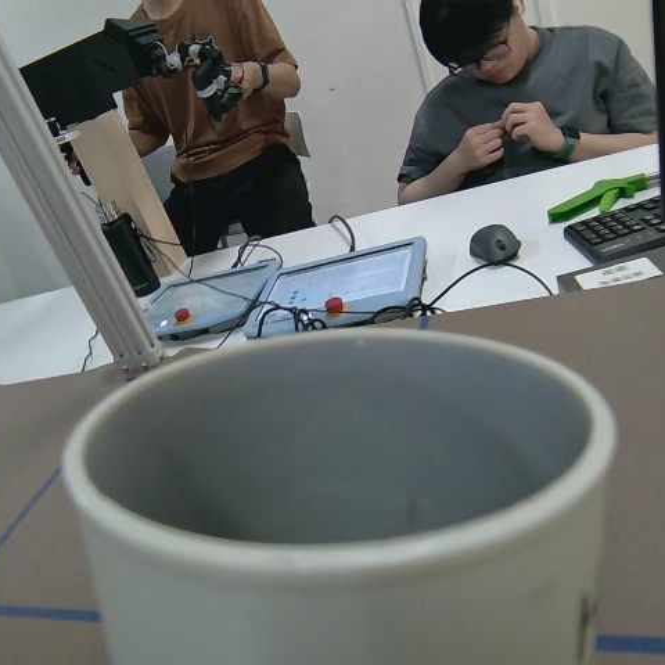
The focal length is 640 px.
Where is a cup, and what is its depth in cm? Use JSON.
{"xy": [367, 495], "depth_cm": 14.6}
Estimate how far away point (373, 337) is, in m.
0.14
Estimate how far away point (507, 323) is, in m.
0.66
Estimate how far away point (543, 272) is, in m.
0.93
